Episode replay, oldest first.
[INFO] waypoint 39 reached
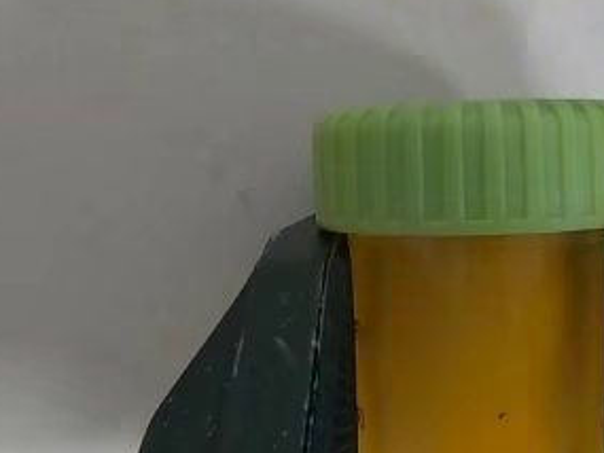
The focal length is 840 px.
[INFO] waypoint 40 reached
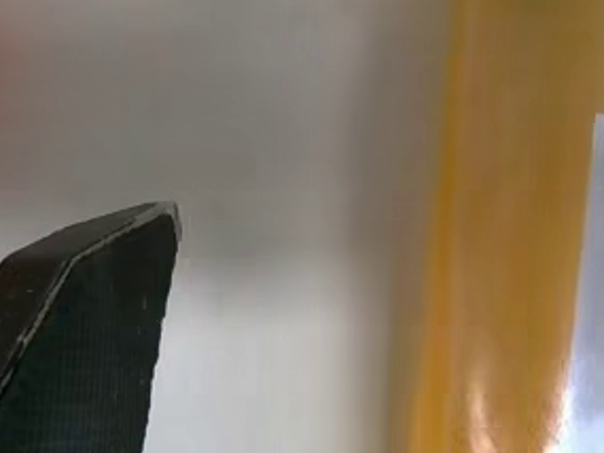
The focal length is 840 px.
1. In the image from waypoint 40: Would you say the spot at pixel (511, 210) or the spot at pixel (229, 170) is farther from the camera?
Probably the spot at pixel (229, 170).
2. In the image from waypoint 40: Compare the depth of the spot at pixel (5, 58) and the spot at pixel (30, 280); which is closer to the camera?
The spot at pixel (30, 280).
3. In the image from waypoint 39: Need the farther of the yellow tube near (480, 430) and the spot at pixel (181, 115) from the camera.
The spot at pixel (181, 115) is further away.
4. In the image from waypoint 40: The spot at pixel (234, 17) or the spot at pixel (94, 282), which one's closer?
Closer: the spot at pixel (94, 282)
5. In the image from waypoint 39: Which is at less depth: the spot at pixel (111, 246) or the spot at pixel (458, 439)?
The spot at pixel (458, 439), it seems.
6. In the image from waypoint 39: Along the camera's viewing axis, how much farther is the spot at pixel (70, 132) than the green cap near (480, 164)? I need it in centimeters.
2.5 cm farther.
